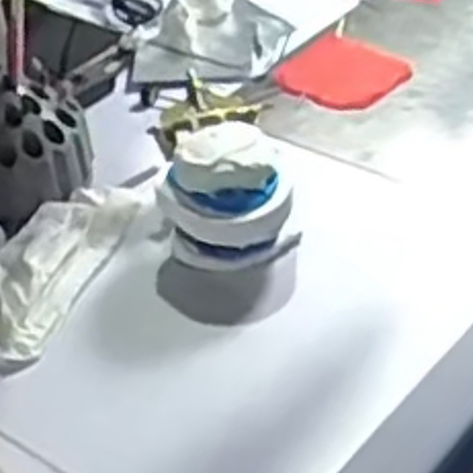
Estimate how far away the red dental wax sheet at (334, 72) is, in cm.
82.8
